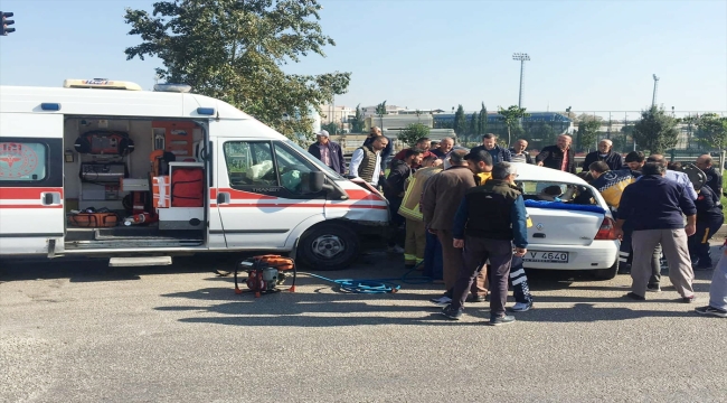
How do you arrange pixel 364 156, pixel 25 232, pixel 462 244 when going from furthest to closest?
pixel 364 156 > pixel 25 232 > pixel 462 244

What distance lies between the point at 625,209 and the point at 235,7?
16.3 m

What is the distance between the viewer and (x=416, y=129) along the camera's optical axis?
42125 mm

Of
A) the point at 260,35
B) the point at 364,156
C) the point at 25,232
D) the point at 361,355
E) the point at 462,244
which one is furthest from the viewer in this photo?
the point at 260,35

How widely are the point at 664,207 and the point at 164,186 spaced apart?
241 inches

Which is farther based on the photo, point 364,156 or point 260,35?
point 260,35

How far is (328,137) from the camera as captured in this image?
37.5ft

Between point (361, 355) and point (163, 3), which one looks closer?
point (361, 355)

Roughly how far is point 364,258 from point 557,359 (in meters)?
4.70

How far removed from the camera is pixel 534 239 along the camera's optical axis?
301 inches

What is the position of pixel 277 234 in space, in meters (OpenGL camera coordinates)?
(-1.10, -0.42, -8.48)

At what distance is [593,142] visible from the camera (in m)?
36.8

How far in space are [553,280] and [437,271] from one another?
155cm

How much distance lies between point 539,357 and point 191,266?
17.4 feet

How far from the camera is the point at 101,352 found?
5.48 meters

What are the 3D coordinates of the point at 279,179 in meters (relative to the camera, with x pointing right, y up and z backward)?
(-1.09, 0.28, -8.49)

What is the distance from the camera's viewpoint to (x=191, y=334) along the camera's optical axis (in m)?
6.00

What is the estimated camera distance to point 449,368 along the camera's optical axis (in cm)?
519

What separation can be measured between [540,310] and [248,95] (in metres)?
15.4

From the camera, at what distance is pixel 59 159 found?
26.0 ft

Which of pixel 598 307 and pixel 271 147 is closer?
pixel 598 307

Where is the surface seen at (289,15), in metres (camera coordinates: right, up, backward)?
(-2.51, 6.27, -22.22)

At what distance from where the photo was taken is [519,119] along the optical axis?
1610 inches
